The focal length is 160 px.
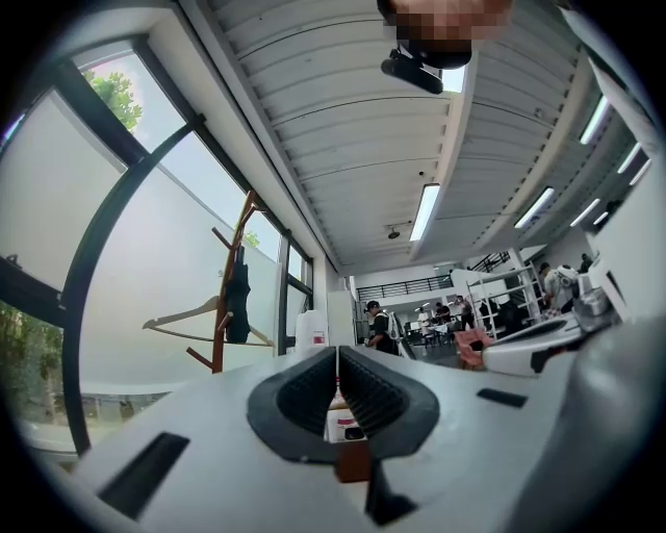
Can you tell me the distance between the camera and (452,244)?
3.243 m

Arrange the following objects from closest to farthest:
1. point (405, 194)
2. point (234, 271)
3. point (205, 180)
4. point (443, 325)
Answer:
point (234, 271) < point (205, 180) < point (405, 194) < point (443, 325)

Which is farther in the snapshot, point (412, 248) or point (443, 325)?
point (443, 325)

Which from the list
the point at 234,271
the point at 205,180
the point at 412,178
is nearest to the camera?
the point at 234,271

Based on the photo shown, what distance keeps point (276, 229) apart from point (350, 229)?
1.297m

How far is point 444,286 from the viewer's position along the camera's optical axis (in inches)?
179.80

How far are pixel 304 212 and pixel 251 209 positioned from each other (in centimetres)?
159.9

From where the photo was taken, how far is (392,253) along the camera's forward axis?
356.1cm

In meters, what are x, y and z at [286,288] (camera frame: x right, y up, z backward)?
(-0.583, -0.261, -1.822)

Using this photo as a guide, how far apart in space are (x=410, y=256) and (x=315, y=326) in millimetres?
3088

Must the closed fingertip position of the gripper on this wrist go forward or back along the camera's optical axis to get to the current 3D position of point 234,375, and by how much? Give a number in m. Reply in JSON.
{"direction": "back", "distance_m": 0.046}

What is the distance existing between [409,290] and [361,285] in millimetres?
1596

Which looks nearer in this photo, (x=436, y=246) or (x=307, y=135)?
(x=307, y=135)

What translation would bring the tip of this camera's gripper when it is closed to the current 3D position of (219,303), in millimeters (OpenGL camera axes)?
(-370, -60, -306)

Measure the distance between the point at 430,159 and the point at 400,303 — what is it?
13.733 ft

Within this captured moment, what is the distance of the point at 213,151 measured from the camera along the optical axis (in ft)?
3.192

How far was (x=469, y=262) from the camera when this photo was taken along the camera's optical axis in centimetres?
465.6

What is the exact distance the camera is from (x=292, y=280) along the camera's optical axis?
2.110 m

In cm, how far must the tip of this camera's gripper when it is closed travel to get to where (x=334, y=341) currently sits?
241.1

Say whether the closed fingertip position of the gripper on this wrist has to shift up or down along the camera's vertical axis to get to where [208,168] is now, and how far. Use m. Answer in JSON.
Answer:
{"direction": "up", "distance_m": 0.894}

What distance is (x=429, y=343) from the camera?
14.235 ft

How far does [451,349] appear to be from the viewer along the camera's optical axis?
143.70 inches

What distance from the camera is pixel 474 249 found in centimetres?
332.7

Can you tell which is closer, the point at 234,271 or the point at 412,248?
the point at 234,271

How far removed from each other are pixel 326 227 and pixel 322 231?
0.582 ft

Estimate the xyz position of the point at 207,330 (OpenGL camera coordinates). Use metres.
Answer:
(-0.879, -0.437, -0.860)

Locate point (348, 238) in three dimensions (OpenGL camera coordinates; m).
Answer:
(0.247, 0.546, -2.977)
